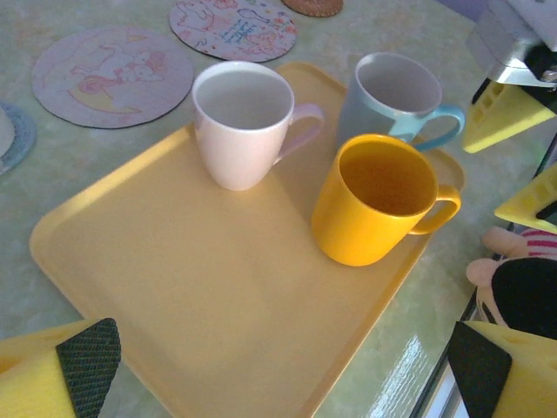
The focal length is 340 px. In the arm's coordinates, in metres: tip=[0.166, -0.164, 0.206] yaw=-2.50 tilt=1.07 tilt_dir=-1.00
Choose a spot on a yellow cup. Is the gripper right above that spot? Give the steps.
Yellow cup: at (379, 191)
Going straight down, the gripper lands at: (246, 381)
Gap right in the image: about 0.110 m
Gap up in the image: about 0.160 m
Image right, in the arm's axes = (cos(yaw), sin(yaw)) = (cos(-2.50), sin(-2.50)) = (-0.801, -0.598)
Image up, in the arm's axes = (-sin(yaw), cos(yaw)) = (0.598, -0.801)
Move = gap right * image right + gap up * image up = 0.110 * (-0.801, -0.598) + 0.160 * (0.598, -0.801) = (0.008, -0.194) m
Target = tip + move = (0.166, -0.164) + (0.008, -0.194) = (0.174, -0.358) m
Length of the move = sqrt(0.008^2 + (-0.194)^2) = 0.194 m
Lined up (within 0.02 m)? 0.194 >= 0.02, so no
